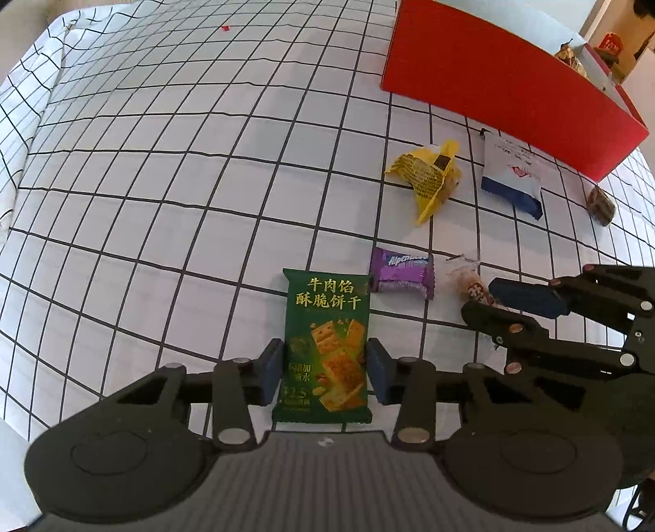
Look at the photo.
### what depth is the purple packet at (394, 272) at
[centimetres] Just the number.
18.3

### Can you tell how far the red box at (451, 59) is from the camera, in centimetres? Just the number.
19.3

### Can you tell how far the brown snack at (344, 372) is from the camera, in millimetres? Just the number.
145

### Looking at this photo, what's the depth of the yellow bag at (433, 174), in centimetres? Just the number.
17.7

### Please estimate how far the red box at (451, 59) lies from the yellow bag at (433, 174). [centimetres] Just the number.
12.2

